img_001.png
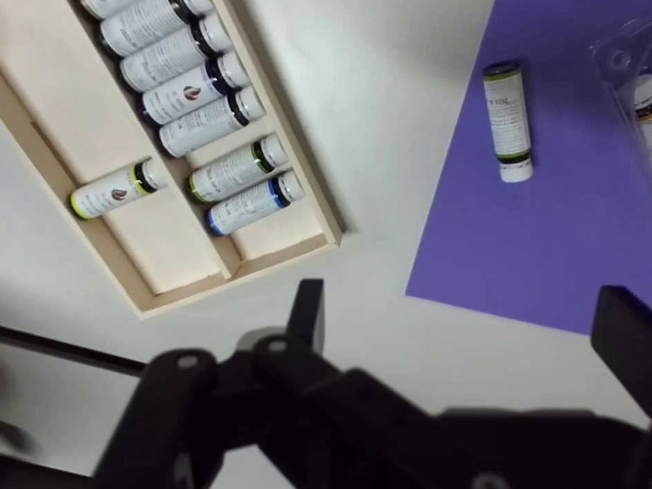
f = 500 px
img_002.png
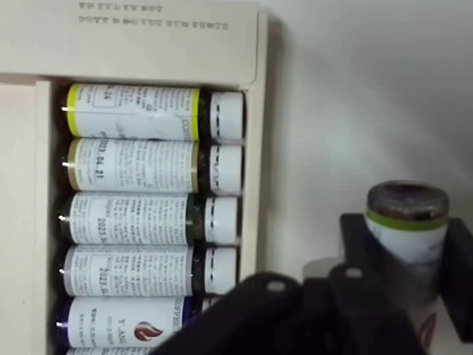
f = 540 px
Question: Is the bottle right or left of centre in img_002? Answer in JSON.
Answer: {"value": "left"}

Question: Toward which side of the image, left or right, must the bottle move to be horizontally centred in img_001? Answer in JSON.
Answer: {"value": "left"}

